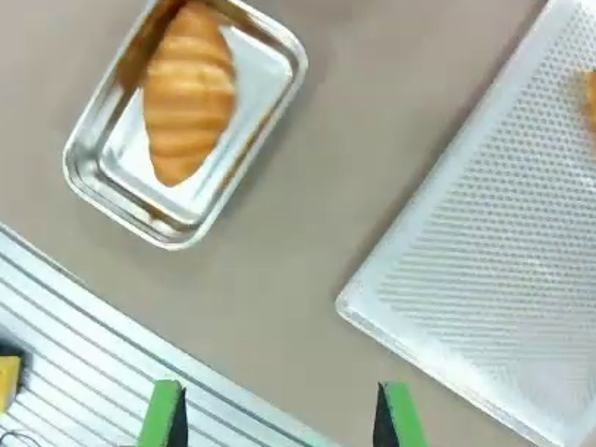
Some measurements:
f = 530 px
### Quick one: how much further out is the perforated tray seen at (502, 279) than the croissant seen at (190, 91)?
67 mm

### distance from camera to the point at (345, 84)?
423 mm

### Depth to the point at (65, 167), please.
376 mm

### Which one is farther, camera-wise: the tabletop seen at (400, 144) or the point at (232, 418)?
The point at (232, 418)

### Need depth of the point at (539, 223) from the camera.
440 mm

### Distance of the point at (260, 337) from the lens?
462 mm

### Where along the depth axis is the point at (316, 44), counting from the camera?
418 mm

